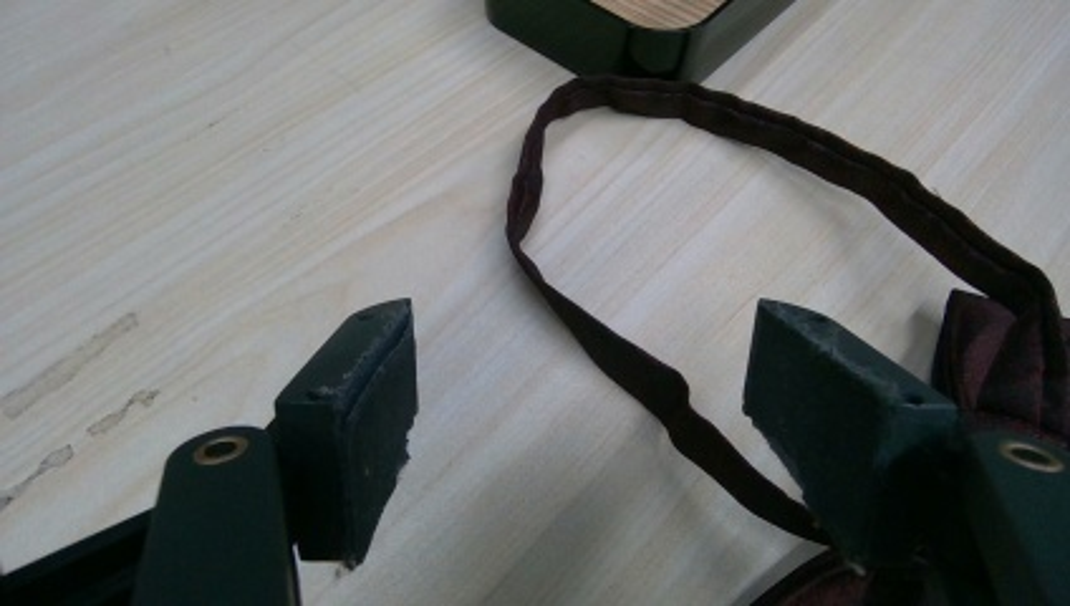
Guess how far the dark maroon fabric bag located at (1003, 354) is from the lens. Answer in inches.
5.2 inches
